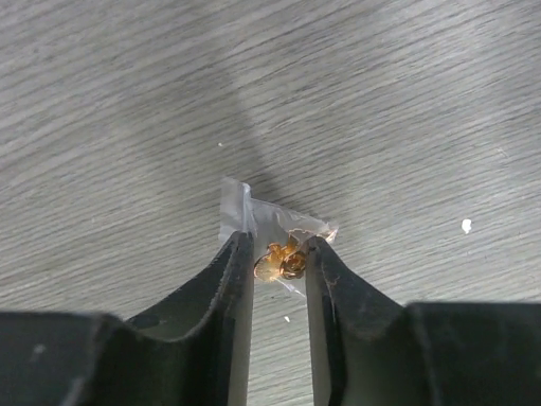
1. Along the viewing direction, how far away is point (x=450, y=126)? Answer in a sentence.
It's 0.14 meters away.
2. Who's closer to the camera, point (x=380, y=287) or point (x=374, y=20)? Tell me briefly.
Point (x=374, y=20).
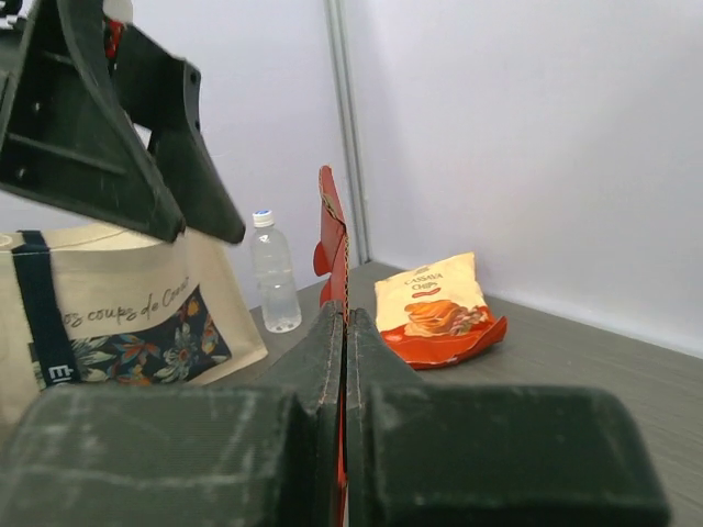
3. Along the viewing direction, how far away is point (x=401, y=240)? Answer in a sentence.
It's 0.96 meters away.
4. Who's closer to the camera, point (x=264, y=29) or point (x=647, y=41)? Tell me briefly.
Point (x=647, y=41).
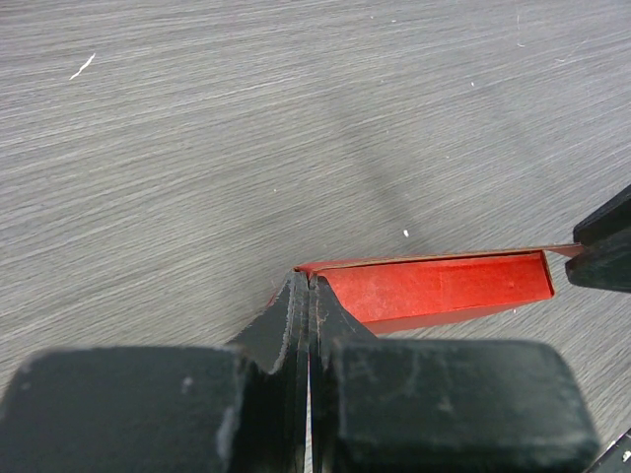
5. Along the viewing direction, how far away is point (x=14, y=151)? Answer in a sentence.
It's 0.22 meters away.
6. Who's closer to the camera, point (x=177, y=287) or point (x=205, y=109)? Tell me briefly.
Point (x=177, y=287).
